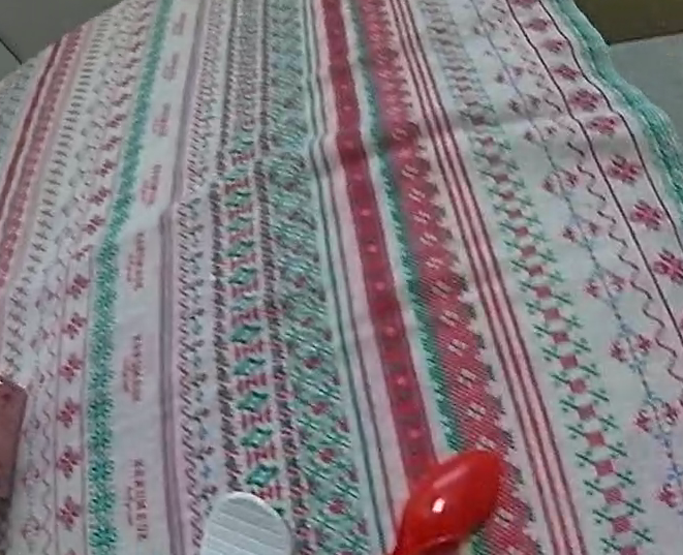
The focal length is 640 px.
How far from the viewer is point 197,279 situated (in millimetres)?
342

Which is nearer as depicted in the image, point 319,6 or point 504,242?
point 504,242

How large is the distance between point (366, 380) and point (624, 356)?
0.11 metres

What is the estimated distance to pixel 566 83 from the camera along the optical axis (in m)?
0.32

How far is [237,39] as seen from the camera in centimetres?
48.4

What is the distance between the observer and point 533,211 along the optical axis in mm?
286

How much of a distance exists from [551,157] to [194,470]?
224 millimetres

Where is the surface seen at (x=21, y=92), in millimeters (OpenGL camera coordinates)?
(-354, 222, -627)

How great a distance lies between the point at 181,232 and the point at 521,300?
202 millimetres

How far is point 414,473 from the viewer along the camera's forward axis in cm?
24.1

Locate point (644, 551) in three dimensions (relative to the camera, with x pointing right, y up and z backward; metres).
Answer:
(0.107, -0.094, -0.192)

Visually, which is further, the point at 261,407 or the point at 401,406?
the point at 261,407

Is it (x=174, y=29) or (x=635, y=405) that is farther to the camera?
(x=174, y=29)

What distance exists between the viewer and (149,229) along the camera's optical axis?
1.236 ft

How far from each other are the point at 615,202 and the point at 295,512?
0.648 ft

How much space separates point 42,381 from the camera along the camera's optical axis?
0.35 meters

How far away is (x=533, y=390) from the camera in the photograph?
24.1 cm
